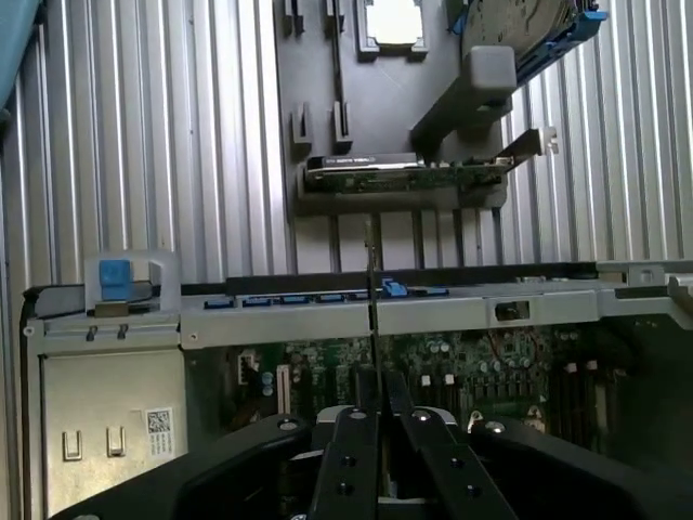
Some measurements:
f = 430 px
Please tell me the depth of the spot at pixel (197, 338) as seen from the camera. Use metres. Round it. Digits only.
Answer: 0.21
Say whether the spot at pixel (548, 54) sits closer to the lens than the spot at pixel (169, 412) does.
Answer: Nope.
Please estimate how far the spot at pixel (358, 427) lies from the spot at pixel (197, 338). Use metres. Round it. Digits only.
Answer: 0.13
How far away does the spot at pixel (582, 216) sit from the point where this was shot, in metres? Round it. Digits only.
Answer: 0.43
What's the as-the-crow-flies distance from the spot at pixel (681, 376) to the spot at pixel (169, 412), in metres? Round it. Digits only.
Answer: 0.35
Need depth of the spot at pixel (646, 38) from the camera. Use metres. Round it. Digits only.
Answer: 0.44
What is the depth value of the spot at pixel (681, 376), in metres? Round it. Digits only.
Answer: 0.31
